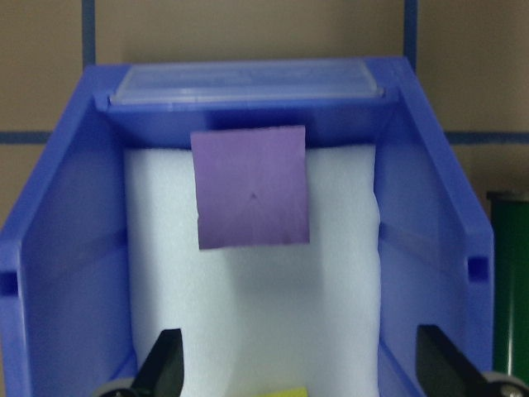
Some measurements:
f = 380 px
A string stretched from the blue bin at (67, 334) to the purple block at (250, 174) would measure 124 millimetres.
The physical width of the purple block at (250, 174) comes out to 59 millimetres.
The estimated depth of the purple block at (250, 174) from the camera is 202 millimetres.
